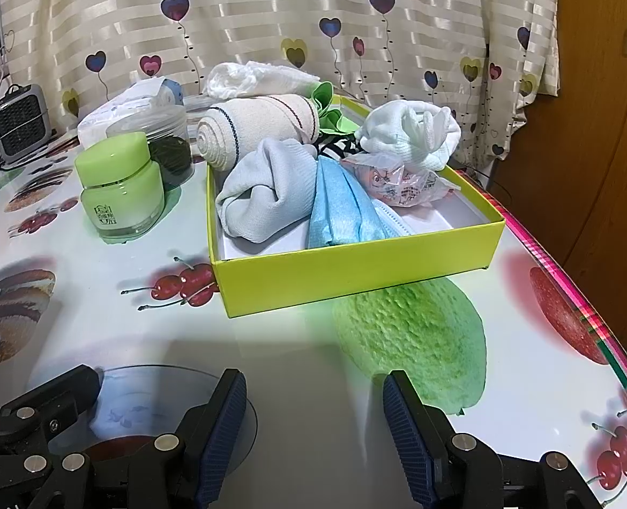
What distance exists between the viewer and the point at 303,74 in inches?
9.04

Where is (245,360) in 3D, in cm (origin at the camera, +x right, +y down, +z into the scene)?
(-2.9, 4.4, 13.1)

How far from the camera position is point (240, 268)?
129mm

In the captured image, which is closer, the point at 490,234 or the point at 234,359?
the point at 234,359

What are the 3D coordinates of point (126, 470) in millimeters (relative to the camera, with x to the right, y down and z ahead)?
(-47, 51, 58)

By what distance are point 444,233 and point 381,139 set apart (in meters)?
0.074

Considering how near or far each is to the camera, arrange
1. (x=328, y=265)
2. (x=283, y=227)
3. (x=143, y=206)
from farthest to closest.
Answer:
(x=143, y=206) > (x=283, y=227) > (x=328, y=265)

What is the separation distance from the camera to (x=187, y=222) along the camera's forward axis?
0.693ft

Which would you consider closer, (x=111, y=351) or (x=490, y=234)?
(x=111, y=351)

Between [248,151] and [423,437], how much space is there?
171mm

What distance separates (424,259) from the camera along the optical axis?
0.154m

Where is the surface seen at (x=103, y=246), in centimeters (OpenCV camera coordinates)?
(-14.2, -1.0, 19.3)

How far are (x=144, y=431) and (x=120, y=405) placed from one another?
17 millimetres

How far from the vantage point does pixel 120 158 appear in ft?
0.550

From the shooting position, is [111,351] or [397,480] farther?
[111,351]

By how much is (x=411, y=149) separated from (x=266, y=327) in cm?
12.6

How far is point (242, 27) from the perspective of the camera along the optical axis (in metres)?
0.566

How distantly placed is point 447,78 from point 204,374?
0.896m

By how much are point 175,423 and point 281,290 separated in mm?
72

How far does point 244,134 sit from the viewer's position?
0.595 feet

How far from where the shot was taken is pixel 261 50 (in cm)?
62.0

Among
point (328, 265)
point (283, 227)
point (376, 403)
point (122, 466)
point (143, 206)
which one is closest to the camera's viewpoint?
point (122, 466)

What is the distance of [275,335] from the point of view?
0.466 ft
